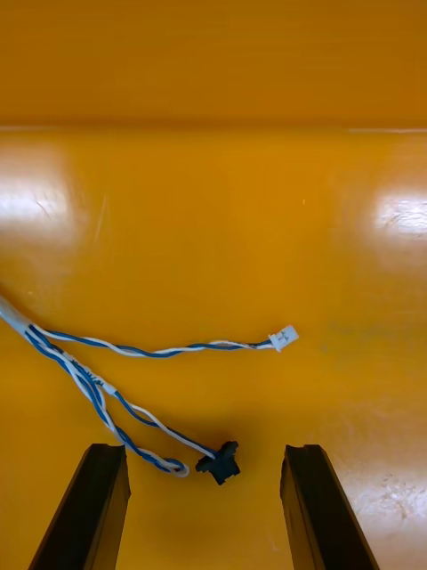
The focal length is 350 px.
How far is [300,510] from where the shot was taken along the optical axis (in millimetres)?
82

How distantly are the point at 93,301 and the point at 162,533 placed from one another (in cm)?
8.8

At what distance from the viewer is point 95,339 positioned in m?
0.112

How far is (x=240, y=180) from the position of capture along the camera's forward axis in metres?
0.106

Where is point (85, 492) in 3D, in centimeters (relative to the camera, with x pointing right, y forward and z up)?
(-2.9, 8.4, -5.0)

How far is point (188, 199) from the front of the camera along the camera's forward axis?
10.7cm

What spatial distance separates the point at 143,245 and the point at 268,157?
4.6 centimetres

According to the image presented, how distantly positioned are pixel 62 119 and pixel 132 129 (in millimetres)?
20

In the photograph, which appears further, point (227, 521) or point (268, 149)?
point (227, 521)

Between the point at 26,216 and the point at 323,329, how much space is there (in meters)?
0.100

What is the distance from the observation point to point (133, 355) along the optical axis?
0.113 meters

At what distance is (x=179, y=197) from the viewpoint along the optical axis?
106 millimetres

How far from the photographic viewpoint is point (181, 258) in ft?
0.359

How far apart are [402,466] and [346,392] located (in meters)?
0.037

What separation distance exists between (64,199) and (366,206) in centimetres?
9.2

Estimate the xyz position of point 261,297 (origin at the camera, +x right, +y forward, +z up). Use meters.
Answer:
(0.018, 0.112, -0.004)

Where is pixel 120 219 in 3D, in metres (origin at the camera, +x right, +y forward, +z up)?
(-0.026, 0.107, 0.020)

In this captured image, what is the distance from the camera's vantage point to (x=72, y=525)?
0.075 metres

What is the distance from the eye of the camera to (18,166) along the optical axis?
10.4 cm
